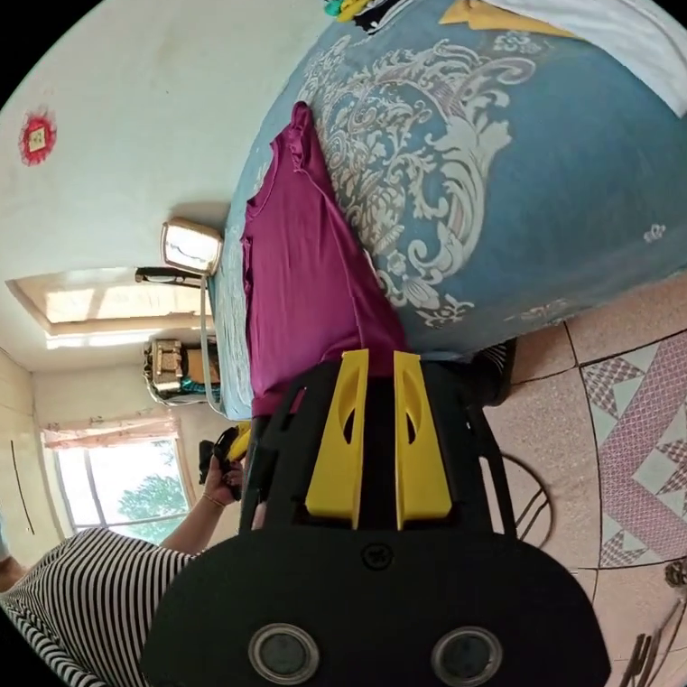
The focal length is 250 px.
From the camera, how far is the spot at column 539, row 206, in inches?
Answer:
4.7
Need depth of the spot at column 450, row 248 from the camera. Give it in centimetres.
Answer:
17.8
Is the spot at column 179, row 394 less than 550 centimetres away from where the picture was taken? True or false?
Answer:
true
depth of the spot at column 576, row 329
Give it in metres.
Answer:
0.444
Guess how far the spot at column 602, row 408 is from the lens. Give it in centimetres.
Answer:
37.6
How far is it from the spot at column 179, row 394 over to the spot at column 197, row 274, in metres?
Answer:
1.685
